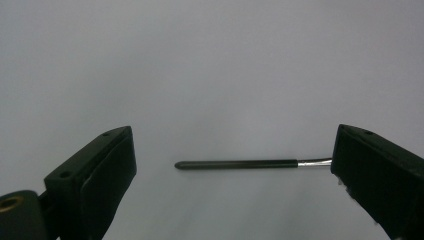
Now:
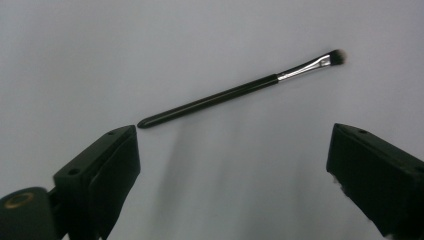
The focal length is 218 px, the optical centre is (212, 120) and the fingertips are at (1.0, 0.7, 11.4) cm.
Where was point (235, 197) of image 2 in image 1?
out of view
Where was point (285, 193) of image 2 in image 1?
out of view
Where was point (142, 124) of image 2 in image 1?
[178, 165]
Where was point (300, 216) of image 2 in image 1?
out of view
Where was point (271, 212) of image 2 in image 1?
out of view
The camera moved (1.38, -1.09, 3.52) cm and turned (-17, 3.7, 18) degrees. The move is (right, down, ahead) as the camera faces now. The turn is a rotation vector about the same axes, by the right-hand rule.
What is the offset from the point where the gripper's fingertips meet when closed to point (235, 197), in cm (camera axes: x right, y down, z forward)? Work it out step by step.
Same point in image 1: out of view, so can't triangulate
Depth by eye ≈ 15.4 cm
Right of the camera = (x - centre x) * depth / focal length = (235 - 212) * 15.4 / 218 = 1.6 cm
Down from the camera = (y - centre y) * depth / focal length = (197 - 120) * 15.4 / 218 = 5.4 cm
From the fingertips = (right, down, depth) - fingertips = (1.6, 5.4, 15.4) - (1.0, 0.7, 11.4) = (0.6, 4.7, 4.0) cm
Is that point where the fingertips would close? no
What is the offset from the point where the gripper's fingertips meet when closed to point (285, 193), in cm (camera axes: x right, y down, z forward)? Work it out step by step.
Same point in image 1: out of view, so can't triangulate
Depth by eye ≈ 15.6 cm
Right of the camera = (x - centre x) * depth / focal length = (285 - 212) * 15.6 / 218 = 5.2 cm
Down from the camera = (y - centre y) * depth / focal length = (193 - 120) * 15.6 / 218 = 5.2 cm
From the fingertips = (right, down, depth) - fingertips = (5.2, 5.2, 15.6) - (1.0, 0.7, 11.4) = (4.2, 4.5, 4.2) cm
Is that point where the fingertips would close? no
